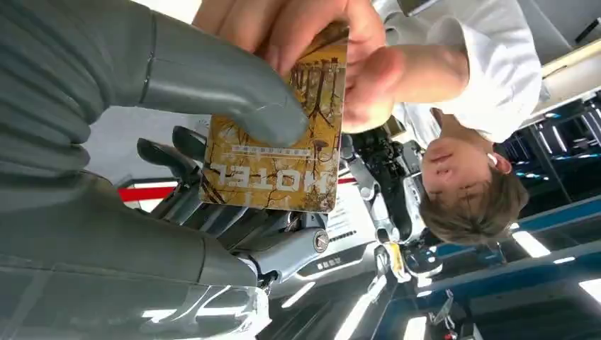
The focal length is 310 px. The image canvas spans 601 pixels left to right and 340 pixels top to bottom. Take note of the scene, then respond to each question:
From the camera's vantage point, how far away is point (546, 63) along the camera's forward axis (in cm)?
186.3

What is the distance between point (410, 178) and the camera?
1.970 meters

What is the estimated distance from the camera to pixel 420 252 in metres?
1.938

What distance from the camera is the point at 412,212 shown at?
1.869 m
